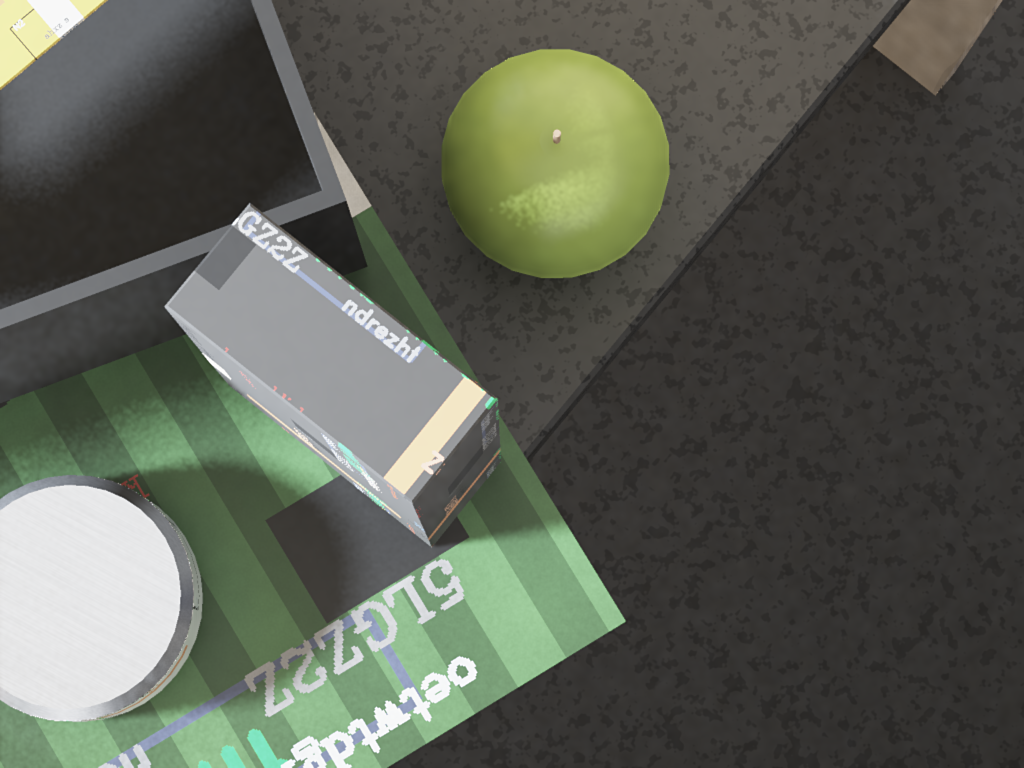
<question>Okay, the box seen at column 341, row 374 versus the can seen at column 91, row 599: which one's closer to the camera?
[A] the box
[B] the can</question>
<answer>A</answer>
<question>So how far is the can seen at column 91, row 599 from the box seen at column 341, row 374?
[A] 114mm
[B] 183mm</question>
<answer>B</answer>
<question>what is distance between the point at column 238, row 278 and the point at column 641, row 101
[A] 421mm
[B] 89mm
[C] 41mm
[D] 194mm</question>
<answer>D</answer>
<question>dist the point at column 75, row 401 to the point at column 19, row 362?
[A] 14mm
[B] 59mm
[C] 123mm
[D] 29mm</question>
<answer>B</answer>
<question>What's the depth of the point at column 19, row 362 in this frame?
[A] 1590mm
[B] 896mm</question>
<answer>B</answer>
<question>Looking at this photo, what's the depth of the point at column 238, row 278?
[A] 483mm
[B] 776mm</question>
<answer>B</answer>
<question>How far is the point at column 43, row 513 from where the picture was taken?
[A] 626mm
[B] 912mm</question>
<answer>B</answer>
